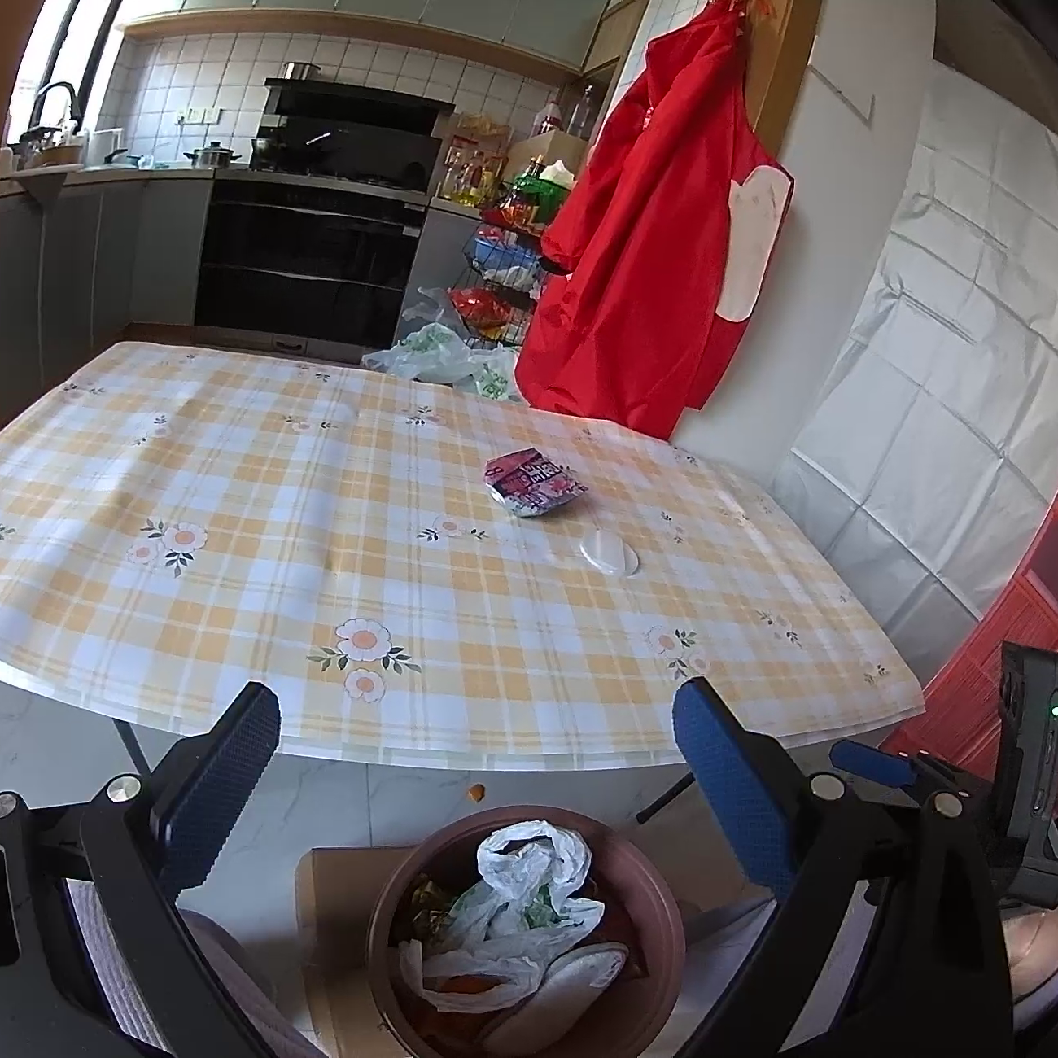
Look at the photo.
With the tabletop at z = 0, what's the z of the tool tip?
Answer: 16.5 cm
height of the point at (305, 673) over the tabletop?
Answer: 0.0 cm
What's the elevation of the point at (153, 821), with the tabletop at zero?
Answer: 18.4 cm
